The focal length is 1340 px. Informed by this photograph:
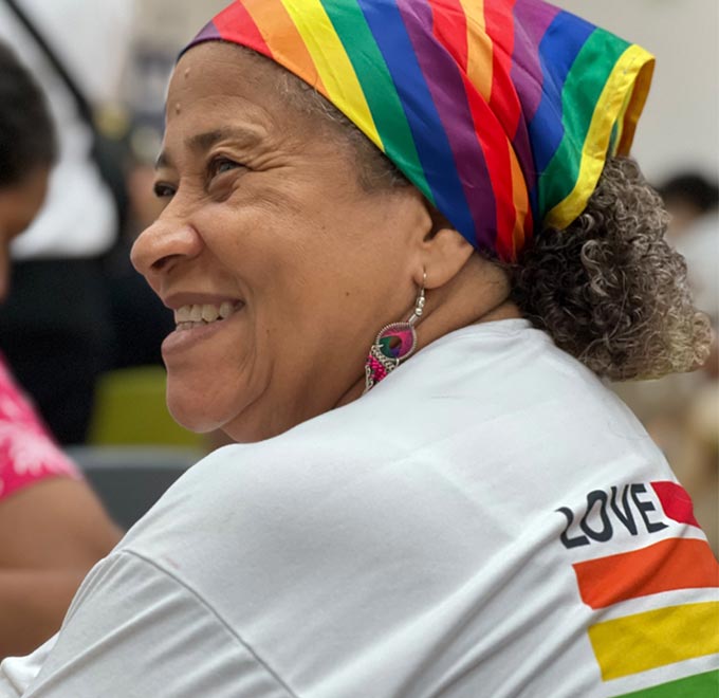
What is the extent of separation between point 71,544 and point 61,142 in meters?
1.84

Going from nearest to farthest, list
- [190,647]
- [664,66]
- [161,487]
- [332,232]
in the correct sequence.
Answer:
[190,647] < [332,232] < [161,487] < [664,66]

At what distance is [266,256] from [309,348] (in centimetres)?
11

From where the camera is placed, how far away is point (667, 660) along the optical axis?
1273 mm

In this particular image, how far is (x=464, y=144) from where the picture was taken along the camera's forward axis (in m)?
1.45

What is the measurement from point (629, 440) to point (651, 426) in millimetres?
3520

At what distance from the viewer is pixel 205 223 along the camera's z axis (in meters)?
1.48

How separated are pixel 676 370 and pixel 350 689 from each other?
710 millimetres

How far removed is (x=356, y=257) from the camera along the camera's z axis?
143 cm

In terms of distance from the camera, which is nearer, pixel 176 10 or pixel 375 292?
pixel 375 292

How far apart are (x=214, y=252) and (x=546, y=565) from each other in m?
0.51

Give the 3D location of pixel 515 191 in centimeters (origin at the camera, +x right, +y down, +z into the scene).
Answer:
(17, -18, 149)

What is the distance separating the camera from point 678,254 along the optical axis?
163cm

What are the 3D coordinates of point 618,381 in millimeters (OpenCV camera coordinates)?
(312, 39, 1611)

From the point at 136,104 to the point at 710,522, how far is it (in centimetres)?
498

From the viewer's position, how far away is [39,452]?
2.19 metres

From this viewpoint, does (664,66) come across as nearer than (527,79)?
No

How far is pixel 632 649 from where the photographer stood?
1.25 metres

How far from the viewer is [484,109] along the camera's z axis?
1.45 m

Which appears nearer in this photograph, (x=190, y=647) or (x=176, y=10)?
(x=190, y=647)

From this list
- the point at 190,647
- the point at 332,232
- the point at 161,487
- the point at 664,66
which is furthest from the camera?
the point at 664,66

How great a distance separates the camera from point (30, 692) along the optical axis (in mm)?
1252

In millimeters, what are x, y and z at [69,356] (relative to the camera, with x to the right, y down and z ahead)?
(-778, 21, 3584)
